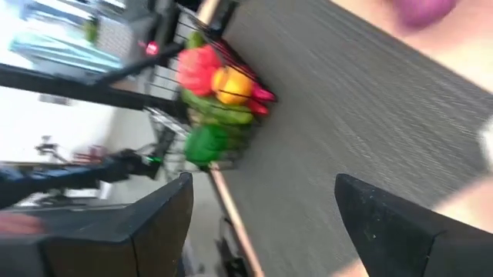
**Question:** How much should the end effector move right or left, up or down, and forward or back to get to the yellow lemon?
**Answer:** 30 mm left, 7 mm up, 285 mm forward

